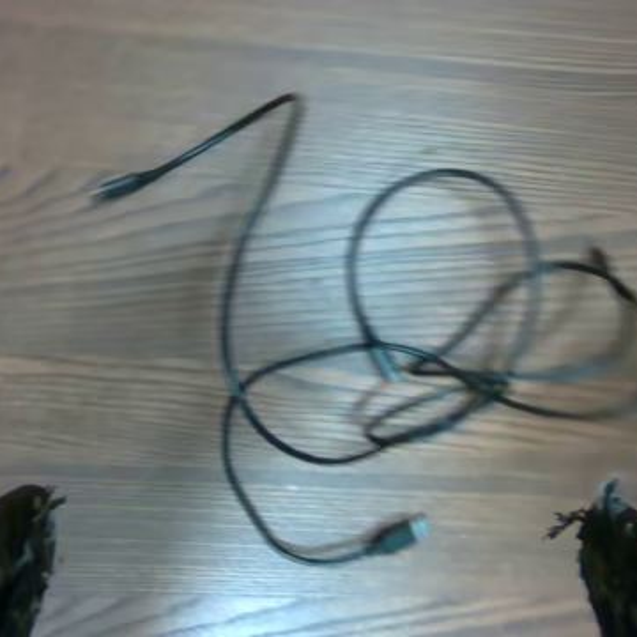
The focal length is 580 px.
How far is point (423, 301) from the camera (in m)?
0.399
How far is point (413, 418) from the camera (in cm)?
40.4
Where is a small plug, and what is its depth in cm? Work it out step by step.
Position in the image: (400, 533)
Endpoints: (366, 546), (427, 526)
Apparent size = √((427 − 366)² + (546 − 526)²) = 64 px
Real size ≈ 4.5 cm
Depth = focal length × real size ÷ apparent size = 580 × 4.5 ÷ 64 = 40.8 cm
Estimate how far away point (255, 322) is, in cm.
38.7
